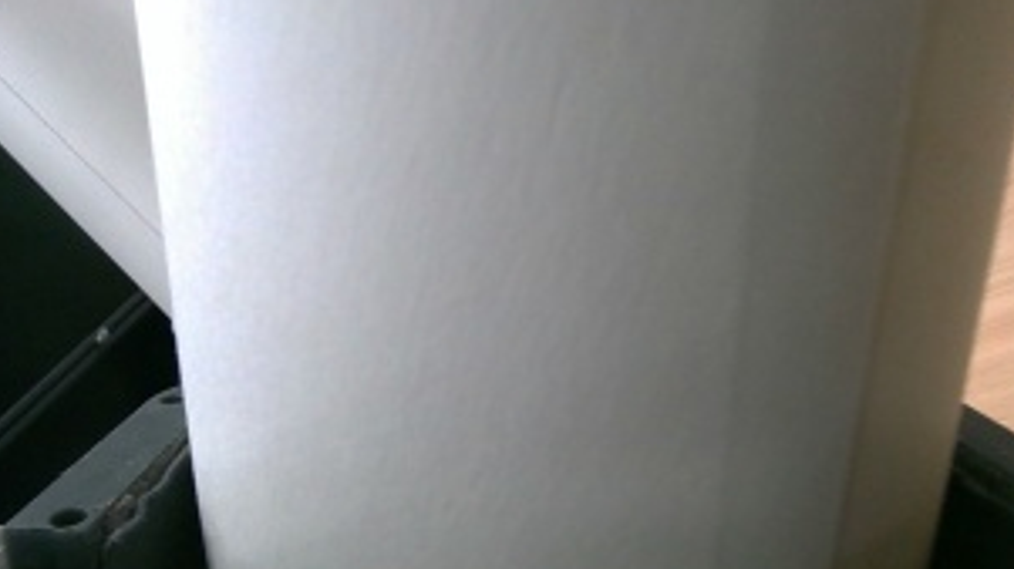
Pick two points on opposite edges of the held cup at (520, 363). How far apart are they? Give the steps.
True size ≈ 6.8 cm
Opposite edges: (183, 363), (968, 363)
Size in the image = 968 − 183 = 785 px
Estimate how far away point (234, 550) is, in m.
0.07
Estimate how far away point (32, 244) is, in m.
1.24
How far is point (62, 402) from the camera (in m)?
1.26
